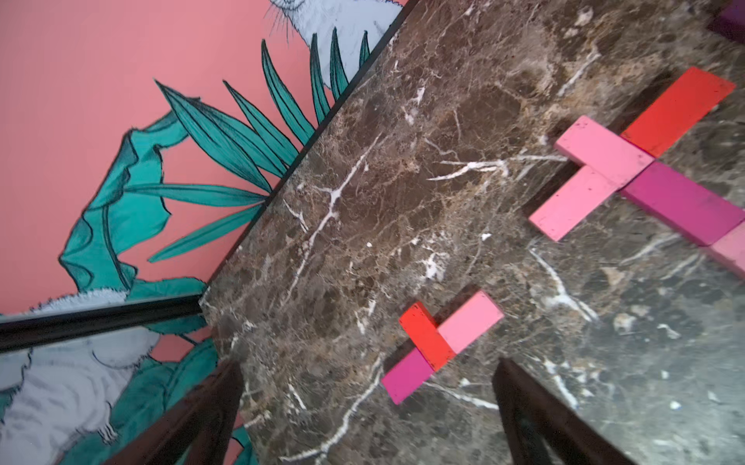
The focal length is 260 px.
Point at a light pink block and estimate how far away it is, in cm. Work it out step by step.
Pixel: (472, 320)
Edge pixels: (446, 341), (493, 301)
Span in pixels = √((493 − 446)² + (341 − 301)²) = 62 px
Physical span ≈ 6.1 cm
Distance = focal length × physical span ÷ span in pixels = 260 × 6.1 ÷ 62 = 25.6 cm
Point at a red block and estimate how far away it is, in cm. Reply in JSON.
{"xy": [417, 322], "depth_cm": 28.5}
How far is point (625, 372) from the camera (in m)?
0.21
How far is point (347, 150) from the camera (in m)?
0.36
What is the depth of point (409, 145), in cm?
31.8
